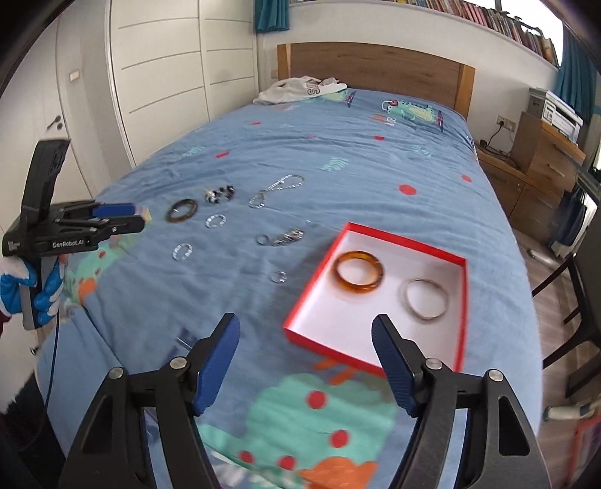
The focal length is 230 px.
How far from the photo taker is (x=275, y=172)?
544 mm

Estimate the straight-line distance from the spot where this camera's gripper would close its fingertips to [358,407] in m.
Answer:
0.155

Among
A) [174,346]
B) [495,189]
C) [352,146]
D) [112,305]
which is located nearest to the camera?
[174,346]

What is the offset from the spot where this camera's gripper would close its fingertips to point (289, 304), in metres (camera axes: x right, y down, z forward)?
(-0.022, 0.027, 0.173)

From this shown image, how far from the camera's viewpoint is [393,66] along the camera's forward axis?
1.164 metres

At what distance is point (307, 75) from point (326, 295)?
1.932m

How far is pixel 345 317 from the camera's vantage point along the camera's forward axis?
28.9cm

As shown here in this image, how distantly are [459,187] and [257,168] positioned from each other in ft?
1.875

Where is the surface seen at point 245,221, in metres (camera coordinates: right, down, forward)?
(-0.112, -0.065, 0.417)

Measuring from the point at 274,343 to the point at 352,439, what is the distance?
0.489 feet

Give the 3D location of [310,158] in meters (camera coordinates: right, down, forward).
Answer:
(0.014, -0.274, 0.607)

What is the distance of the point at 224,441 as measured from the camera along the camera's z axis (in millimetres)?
187

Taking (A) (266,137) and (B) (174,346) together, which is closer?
(B) (174,346)

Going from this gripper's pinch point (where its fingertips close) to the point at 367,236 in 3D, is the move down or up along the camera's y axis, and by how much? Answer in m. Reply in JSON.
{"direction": "up", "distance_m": 0.069}

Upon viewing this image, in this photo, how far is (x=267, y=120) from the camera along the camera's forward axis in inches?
37.12

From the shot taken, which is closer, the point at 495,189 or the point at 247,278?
the point at 247,278

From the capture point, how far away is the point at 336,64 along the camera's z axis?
132.8cm

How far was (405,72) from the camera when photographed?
3.805 ft

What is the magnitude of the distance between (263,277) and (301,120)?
0.868 metres

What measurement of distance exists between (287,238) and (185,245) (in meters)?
0.194

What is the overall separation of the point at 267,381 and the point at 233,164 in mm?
547

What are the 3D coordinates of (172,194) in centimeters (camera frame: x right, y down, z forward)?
(-34.0, -15.9, 50.8)

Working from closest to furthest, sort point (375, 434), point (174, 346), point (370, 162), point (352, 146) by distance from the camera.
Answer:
point (375, 434)
point (174, 346)
point (370, 162)
point (352, 146)

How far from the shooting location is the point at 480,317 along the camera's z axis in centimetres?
26.3

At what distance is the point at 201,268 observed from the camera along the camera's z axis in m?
0.349

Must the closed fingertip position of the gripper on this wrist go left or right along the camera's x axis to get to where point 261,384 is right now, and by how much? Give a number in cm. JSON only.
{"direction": "left", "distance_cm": 5.1}

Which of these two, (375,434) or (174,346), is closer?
(375,434)
